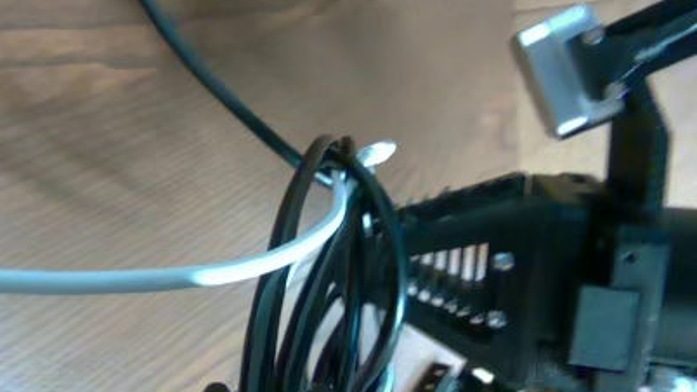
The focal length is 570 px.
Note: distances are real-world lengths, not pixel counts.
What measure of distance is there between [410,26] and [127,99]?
1.087ft

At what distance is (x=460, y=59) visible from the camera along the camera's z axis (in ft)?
2.129

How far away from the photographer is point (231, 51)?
1.071 ft

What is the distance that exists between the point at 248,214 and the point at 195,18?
0.395 ft

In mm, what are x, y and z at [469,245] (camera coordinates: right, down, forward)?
(41, 17, 203)

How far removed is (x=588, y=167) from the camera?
842 mm

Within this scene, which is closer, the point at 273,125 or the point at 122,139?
the point at 122,139

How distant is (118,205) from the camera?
0.263 m

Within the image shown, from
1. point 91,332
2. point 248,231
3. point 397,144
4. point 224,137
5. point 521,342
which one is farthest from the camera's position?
point 397,144

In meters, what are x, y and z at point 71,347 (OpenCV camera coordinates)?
(-0.128, 0.070, 0.243)

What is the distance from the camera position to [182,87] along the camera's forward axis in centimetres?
29.5

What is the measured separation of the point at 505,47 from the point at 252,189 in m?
0.551

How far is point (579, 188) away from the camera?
21.6cm

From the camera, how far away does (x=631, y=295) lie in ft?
0.592

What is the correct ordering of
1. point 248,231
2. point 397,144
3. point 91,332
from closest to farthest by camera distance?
1. point 91,332
2. point 248,231
3. point 397,144

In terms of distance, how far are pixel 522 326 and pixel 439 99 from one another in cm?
43.6

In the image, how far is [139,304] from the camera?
0.277m

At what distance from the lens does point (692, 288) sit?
19.5 cm

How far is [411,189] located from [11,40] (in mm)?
401

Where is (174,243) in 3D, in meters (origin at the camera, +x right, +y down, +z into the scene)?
(-0.095, 0.026, 0.296)

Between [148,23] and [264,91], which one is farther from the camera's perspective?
[264,91]

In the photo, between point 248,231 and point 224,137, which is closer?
point 224,137

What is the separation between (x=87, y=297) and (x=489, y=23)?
618mm
